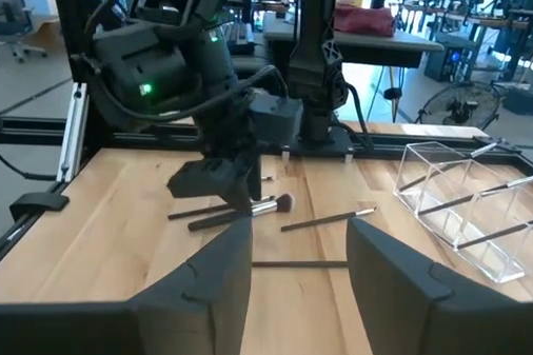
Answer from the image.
Sweeping the makeup brush at (280, 204) farther from the handle at (199, 223): fingers go on which side of the makeup brush at (280, 204), right or left, in the camera view?
Options: right | left
left
Hand placement for shoving the handle at (199, 223) away from the gripper: right or left side of it, from the camera's view?
Options: right | left
right
